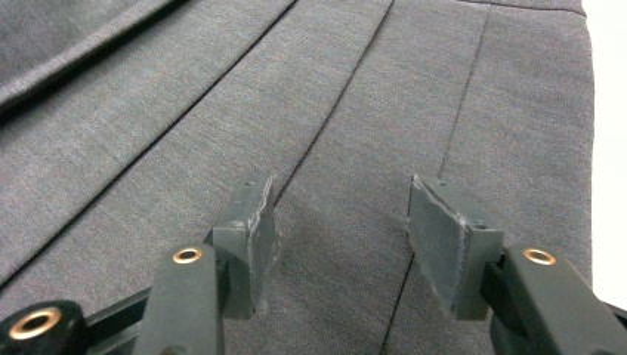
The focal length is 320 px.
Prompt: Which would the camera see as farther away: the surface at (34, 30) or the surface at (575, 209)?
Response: The surface at (34, 30)

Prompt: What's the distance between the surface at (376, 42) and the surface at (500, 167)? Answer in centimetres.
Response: About 8.7cm

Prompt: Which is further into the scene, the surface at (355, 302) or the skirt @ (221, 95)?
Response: The skirt @ (221, 95)

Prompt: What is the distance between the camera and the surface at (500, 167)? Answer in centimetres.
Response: About 12.7cm

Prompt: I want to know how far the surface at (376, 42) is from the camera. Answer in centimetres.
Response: About 16.5cm

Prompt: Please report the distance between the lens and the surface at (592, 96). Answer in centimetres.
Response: About 14.1cm

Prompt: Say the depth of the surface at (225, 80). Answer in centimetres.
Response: About 15.9cm

